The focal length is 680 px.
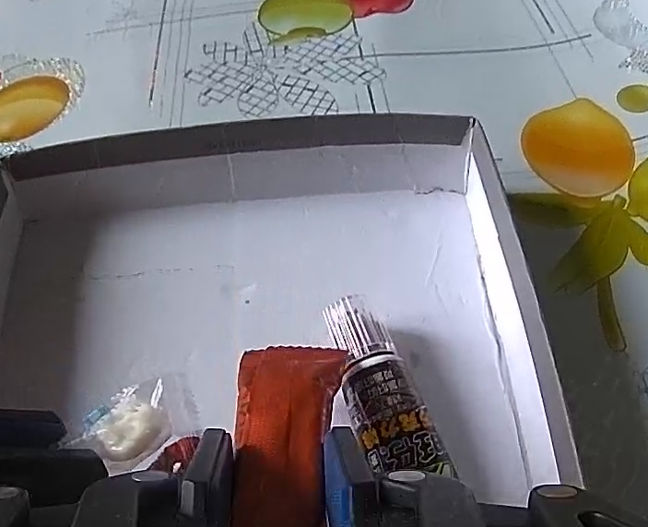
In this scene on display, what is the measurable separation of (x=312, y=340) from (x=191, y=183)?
8.3cm

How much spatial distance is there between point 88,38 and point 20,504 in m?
0.346

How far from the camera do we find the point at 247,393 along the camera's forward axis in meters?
0.156

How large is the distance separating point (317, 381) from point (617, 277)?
0.500 ft

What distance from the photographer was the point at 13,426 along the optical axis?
0.557 feet

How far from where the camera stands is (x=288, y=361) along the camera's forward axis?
0.160 meters

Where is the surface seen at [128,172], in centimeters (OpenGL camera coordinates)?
(-7.8, 3.7, -26.7)

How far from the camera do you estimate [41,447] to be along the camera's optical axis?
0.542ft

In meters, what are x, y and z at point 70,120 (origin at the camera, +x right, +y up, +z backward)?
(-0.128, 0.073, -0.327)

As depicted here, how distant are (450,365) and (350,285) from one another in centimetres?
4.8

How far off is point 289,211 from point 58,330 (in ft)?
0.337

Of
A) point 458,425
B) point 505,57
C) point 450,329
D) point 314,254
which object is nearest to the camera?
point 458,425

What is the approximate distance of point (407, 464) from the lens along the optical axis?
194 mm

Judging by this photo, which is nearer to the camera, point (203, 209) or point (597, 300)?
point (597, 300)

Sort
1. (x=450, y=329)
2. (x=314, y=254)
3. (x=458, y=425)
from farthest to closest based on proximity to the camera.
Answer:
(x=314, y=254) > (x=450, y=329) > (x=458, y=425)

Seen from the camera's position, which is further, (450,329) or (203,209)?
(203,209)

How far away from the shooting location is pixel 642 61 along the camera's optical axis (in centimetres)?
31.1

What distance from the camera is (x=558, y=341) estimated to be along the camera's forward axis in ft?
0.786

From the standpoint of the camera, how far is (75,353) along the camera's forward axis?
0.240 m

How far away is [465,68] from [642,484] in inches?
8.57

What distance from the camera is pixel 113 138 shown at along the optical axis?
25.8cm

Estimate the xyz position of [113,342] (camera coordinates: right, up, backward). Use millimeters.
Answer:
(-77, -29, -242)

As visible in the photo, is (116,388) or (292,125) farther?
(292,125)
